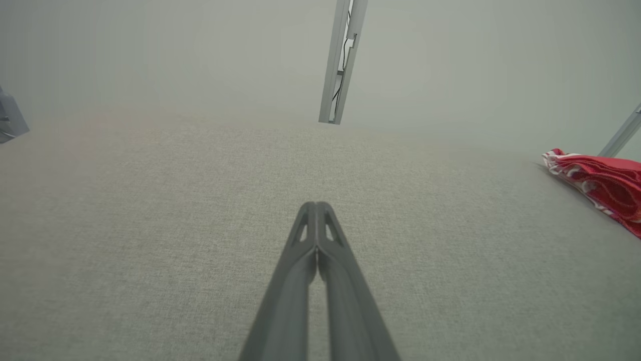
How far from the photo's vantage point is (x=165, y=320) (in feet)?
0.469

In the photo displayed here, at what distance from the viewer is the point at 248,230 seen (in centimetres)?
20.4

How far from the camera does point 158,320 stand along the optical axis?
14.2 centimetres

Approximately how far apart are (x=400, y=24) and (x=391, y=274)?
67.6 cm

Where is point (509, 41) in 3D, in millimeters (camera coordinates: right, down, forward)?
(517, -407, 643)

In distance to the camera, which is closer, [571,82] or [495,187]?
[495,187]

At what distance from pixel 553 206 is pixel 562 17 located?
65.4 cm

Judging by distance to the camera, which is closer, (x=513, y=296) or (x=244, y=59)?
(x=513, y=296)

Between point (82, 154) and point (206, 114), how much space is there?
17.8cm

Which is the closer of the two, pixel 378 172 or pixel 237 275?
pixel 237 275

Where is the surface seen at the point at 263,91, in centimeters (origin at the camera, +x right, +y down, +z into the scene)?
(-16.2, -28.8, 70.3)

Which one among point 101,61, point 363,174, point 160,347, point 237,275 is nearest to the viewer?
point 160,347

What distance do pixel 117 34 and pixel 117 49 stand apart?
0.036 m

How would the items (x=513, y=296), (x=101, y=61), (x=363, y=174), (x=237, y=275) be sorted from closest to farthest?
(x=237, y=275)
(x=513, y=296)
(x=363, y=174)
(x=101, y=61)

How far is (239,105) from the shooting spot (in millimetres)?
721

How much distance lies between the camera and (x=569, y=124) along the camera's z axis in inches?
30.64

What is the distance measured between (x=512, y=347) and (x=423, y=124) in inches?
28.61

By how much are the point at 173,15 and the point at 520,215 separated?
0.812m

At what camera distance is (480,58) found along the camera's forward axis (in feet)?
2.195

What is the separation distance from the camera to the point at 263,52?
646mm

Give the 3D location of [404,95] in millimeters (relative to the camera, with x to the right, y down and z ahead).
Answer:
(256, -287, 731)

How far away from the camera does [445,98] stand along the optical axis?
0.735 m

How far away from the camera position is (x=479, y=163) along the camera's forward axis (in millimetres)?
392
